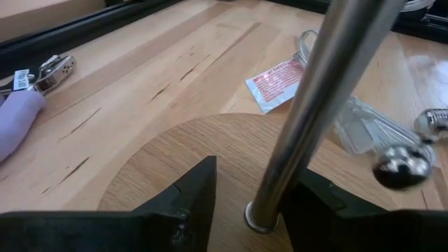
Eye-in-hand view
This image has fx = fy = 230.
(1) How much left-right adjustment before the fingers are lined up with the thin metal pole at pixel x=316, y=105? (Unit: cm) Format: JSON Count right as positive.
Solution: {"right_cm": 1.2}
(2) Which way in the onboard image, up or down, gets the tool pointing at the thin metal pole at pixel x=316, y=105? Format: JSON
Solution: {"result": "up"}
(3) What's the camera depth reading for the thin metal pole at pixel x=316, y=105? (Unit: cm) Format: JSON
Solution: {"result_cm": 5.4}
